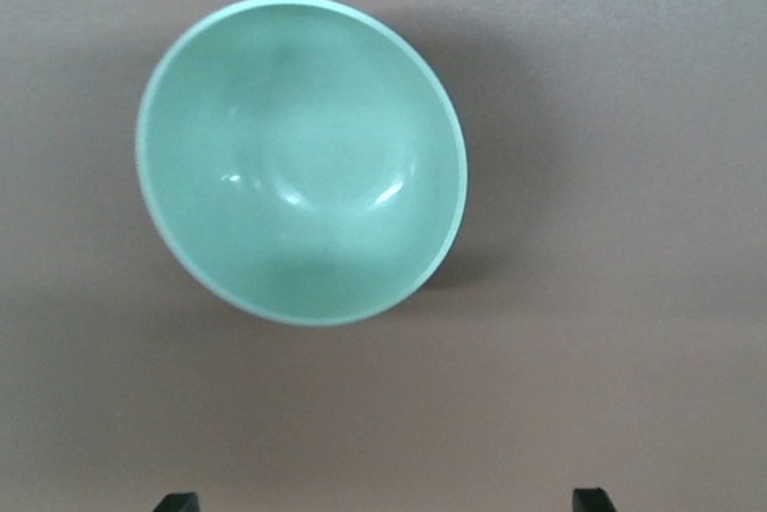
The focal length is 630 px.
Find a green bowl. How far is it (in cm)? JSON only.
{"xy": [302, 152], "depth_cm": 30.3}
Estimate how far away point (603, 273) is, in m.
0.315
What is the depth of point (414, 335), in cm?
33.8
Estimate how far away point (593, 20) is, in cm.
27.1
